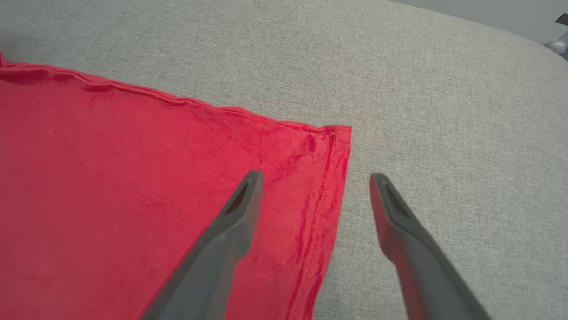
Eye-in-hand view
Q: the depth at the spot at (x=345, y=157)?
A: 201 millimeters
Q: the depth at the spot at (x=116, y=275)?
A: 174 millimeters
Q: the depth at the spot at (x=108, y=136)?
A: 204 millimeters
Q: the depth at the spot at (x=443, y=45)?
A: 266 millimeters
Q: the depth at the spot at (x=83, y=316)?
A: 169 millimeters
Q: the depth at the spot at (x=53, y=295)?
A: 172 millimeters
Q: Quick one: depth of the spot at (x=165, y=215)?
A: 185 millimeters
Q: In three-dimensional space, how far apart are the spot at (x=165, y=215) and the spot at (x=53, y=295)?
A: 81 millimeters
